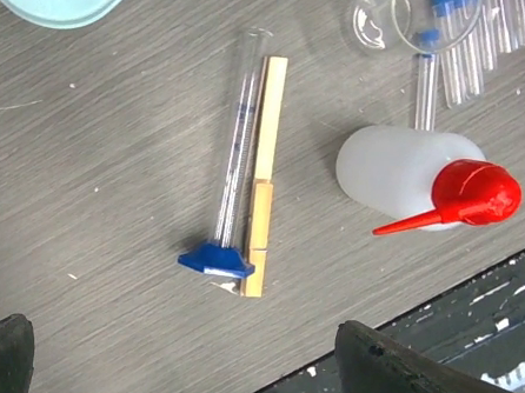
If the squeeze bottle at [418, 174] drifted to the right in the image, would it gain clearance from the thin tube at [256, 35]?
yes
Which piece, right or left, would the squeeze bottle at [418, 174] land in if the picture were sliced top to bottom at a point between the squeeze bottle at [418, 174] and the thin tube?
right
